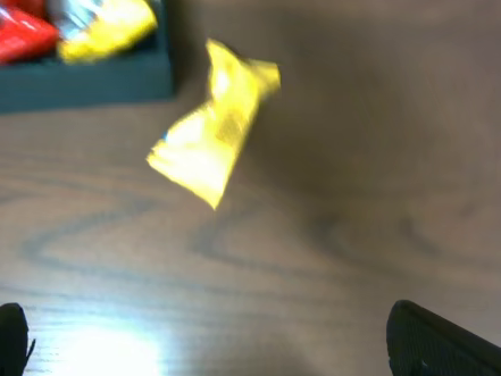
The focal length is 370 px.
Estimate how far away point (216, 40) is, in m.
0.324
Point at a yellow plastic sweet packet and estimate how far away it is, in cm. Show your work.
Location: (195, 153)
Edge pixels: (181, 184), (245, 60)
Span in pixels = √((245 - 181)² + (184 - 60)²) = 140 px
Actual span ≈ 10.9 cm
Distance = focal length · actual span / span in pixels = 370 · 10.9 / 140 = 28.8 cm
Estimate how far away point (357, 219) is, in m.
0.310
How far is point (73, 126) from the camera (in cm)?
31.1
